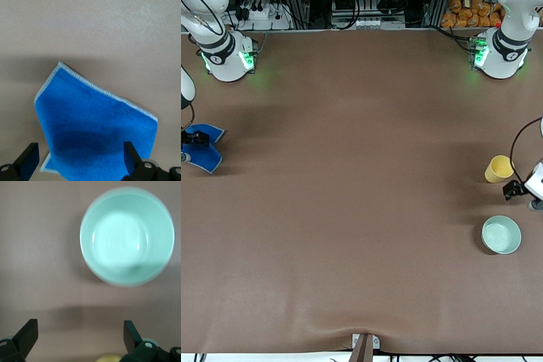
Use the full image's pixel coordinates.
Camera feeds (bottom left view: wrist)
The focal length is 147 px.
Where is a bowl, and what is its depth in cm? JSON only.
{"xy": [126, 235], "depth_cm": 22.4}
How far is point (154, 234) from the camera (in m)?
0.217
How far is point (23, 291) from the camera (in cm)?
23.0
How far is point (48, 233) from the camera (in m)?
0.224
